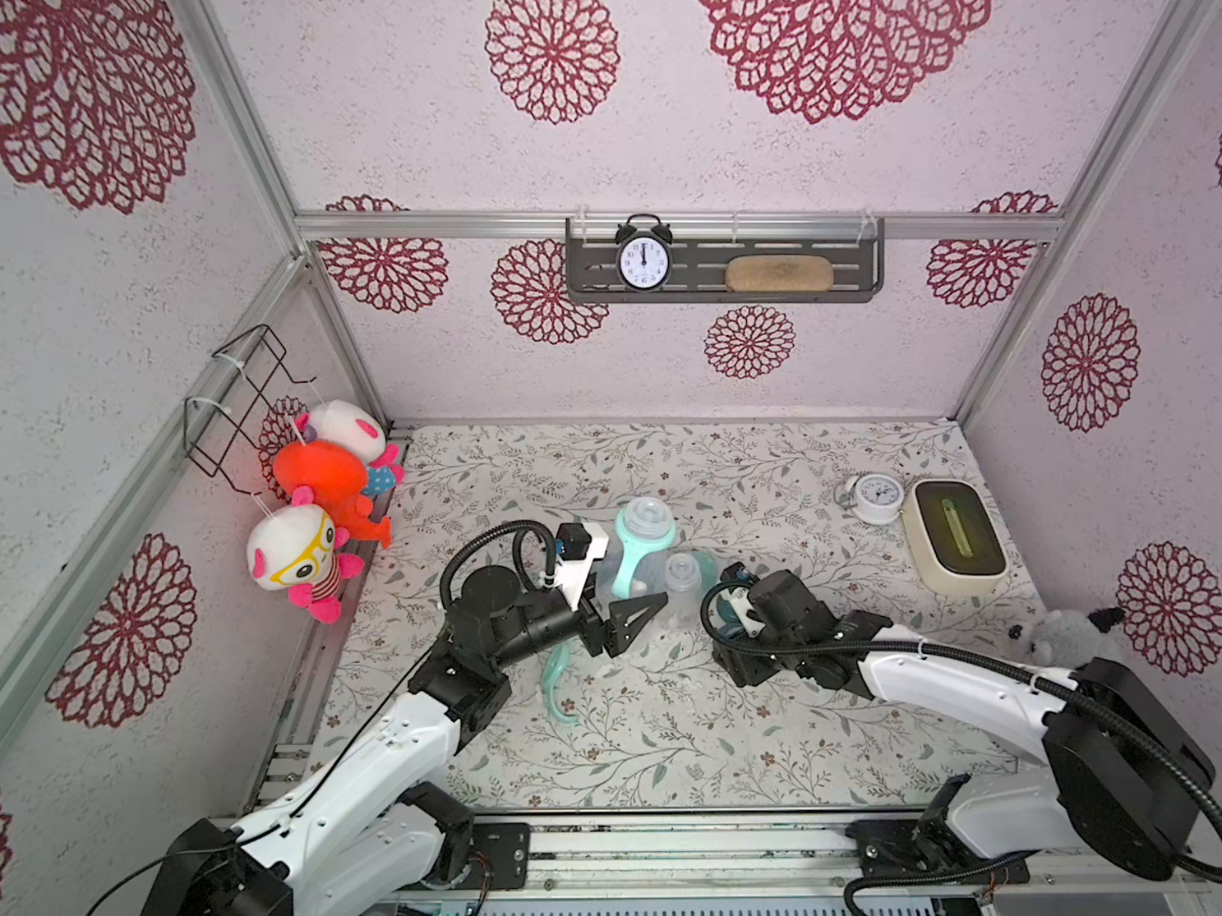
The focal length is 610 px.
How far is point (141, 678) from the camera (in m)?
0.687
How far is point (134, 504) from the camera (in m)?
0.640
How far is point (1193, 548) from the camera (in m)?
0.762
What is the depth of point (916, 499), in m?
1.030
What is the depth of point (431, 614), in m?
0.971
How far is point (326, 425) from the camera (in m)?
0.959
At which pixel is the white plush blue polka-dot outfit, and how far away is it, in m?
(343, 424), 0.955 m
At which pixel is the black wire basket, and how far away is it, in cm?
(240, 370), 79.3 cm
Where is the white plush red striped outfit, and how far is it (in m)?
(297, 544), 0.822 m
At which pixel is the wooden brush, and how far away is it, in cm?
(744, 273), 92.2 cm
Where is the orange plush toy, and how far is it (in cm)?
(334, 476), 92.7 cm
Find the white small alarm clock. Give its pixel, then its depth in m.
(878, 497), 1.070 m
